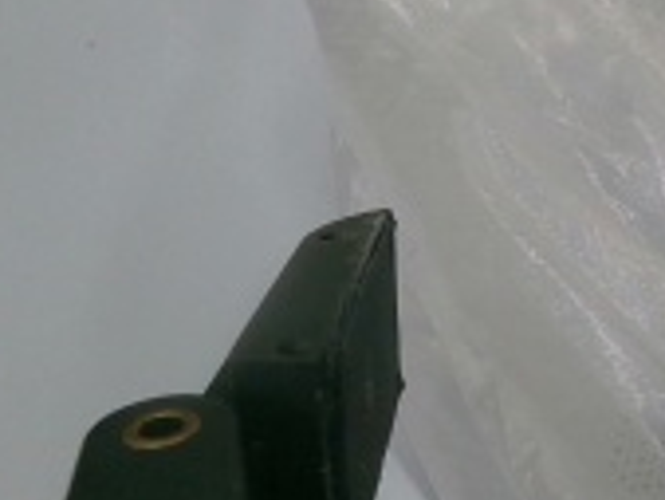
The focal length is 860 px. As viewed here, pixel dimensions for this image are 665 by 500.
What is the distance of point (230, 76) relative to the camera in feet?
0.82

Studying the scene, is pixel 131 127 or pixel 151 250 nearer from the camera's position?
pixel 151 250

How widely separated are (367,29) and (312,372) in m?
0.13

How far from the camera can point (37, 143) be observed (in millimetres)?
258

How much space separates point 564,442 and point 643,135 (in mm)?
71

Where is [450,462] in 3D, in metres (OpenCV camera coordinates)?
(0.023, 0.041, 0.164)

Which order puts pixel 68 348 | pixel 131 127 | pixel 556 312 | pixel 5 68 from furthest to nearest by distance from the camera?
1. pixel 5 68
2. pixel 131 127
3. pixel 68 348
4. pixel 556 312

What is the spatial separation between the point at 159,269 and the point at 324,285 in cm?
13.6

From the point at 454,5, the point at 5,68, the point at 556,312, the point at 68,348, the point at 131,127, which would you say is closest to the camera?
the point at 556,312

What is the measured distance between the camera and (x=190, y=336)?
20.4cm

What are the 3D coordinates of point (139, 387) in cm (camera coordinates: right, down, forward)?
(-4.0, 3.0, 20.1)

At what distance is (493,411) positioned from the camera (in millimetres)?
165

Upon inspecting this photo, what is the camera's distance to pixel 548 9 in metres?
0.19

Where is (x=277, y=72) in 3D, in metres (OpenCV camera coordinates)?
(-0.014, -0.049, 0.244)

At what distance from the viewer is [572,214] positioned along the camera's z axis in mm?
177

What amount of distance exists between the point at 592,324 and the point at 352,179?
0.246 ft

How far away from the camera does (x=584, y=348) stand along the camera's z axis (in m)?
0.16

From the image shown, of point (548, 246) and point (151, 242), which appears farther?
point (151, 242)

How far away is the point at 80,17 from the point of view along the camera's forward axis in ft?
0.94

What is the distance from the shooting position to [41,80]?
0.27 m

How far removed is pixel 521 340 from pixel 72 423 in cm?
9.9

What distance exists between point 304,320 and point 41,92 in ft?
0.69

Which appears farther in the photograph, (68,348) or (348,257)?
(68,348)
